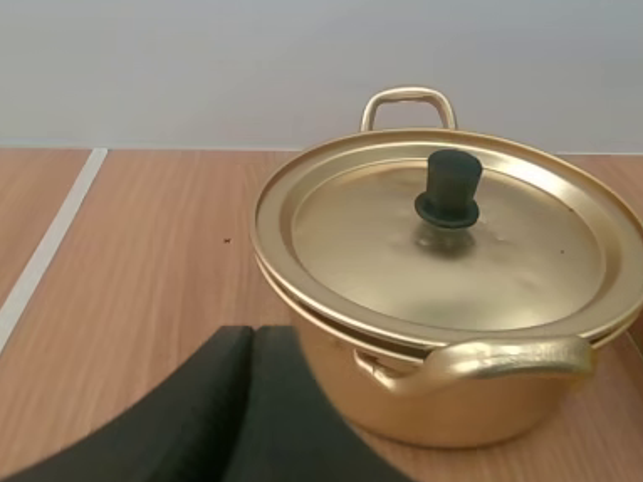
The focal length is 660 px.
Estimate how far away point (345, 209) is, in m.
0.295
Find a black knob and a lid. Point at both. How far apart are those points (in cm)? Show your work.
Black knob: at (447, 204), depth ≈ 27.2 cm
Lid: at (425, 237), depth ≈ 26.7 cm
Difference in the image plane ≈ 1.7 cm
Depth difference = 27.2 - 26.7 = 0.5 cm
Distance = sqrt(difference in the image plane^2 + depth difference^2) = sqrt(1.7^2 + 0.5^2) = 1.8 cm
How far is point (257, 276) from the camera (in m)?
0.363
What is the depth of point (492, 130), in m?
0.488
